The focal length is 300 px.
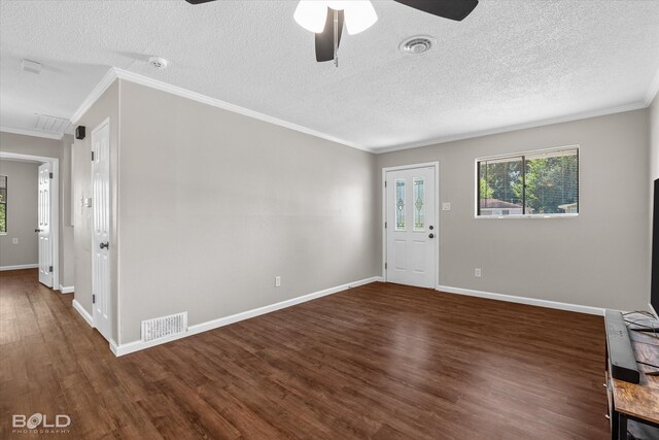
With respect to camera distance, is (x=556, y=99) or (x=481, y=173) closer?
(x=556, y=99)

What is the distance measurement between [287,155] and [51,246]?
4.27 m

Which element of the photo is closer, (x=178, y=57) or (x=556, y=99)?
(x=178, y=57)

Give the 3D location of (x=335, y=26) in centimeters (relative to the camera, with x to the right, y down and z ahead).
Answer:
(3, -99, 154)

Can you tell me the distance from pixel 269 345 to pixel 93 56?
115 inches

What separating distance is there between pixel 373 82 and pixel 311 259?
8.66ft

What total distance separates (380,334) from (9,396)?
9.77 feet

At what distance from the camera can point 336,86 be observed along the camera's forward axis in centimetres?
302

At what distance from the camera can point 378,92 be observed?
10.4 ft

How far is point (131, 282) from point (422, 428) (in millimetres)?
2645

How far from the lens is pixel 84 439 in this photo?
169cm

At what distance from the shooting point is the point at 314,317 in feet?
12.3

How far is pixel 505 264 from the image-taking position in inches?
175

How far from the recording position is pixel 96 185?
126 inches

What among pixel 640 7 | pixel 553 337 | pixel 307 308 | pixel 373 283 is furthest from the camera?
pixel 373 283

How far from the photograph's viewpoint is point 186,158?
315cm

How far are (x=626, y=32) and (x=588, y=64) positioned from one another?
0.46 meters

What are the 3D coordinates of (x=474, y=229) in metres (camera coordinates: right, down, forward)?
(2.26, 0.14, 4.72)

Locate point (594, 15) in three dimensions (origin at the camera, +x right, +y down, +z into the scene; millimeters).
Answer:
(1702, -1309, 1938)

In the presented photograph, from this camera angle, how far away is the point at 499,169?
459 cm

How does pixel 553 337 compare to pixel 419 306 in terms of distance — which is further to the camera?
pixel 419 306

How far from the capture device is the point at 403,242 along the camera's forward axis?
5574 millimetres

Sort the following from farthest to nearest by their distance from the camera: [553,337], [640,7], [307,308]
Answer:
1. [307,308]
2. [553,337]
3. [640,7]
